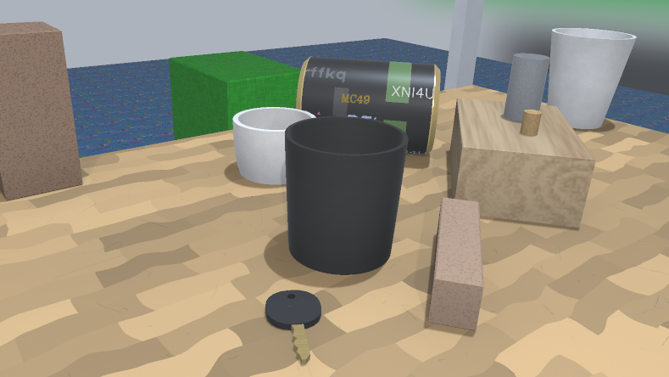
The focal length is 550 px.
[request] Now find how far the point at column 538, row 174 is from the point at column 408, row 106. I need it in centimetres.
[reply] approximately 11.5 cm
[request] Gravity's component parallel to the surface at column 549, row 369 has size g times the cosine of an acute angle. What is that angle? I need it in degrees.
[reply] approximately 90 degrees
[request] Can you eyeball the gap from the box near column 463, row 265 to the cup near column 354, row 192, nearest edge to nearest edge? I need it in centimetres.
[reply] approximately 2.3 cm
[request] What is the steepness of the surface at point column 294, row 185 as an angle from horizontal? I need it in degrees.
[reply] approximately 87 degrees
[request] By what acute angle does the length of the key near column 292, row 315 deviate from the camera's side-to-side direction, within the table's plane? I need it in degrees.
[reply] approximately 79 degrees
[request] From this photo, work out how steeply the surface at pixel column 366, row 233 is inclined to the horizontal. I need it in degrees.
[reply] approximately 87 degrees
